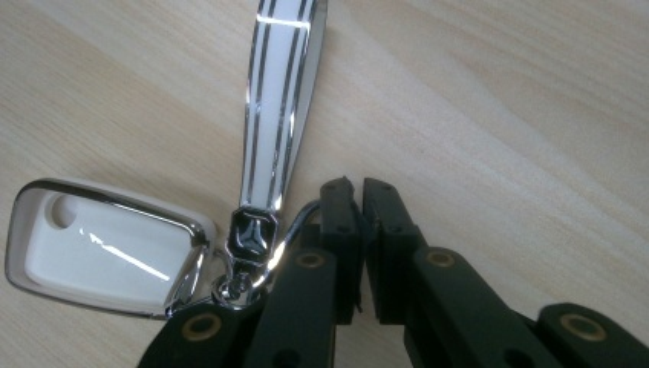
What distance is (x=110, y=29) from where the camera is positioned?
0.405 feet

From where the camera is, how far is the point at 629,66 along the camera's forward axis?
0.105 meters

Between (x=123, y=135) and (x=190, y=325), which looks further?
(x=123, y=135)

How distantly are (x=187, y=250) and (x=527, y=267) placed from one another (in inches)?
4.49

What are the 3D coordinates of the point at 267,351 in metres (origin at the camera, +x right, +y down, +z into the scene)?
(-0.008, 0.024, 0.047)

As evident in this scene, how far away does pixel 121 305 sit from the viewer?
0.390ft

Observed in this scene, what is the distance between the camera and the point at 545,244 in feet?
0.353

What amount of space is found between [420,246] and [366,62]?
0.069 m

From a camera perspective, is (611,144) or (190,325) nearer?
(190,325)

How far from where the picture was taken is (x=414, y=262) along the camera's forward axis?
6.8 centimetres

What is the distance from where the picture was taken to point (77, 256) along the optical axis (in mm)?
120

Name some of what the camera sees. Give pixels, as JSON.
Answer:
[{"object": "ring", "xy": [294, 230]}]

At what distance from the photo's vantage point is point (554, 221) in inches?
4.22

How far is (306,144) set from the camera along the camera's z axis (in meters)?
0.116

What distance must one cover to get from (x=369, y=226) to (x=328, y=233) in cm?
1.5

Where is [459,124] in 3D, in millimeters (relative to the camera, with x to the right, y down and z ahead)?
(45, -20, 111)

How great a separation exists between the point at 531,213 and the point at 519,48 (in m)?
0.055

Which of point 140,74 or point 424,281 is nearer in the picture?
point 424,281
